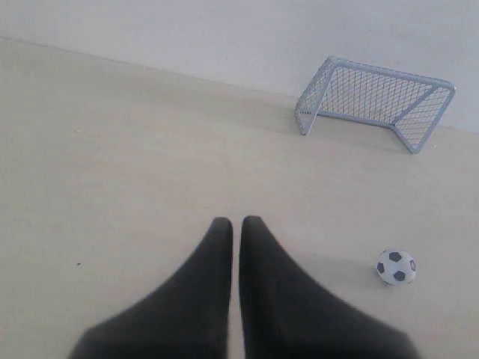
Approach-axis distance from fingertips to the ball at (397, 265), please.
Close to 187 millimetres.
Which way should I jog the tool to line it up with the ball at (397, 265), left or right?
right
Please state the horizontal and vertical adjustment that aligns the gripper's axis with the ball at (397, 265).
You'd move 145 millimetres right and 137 millimetres down.
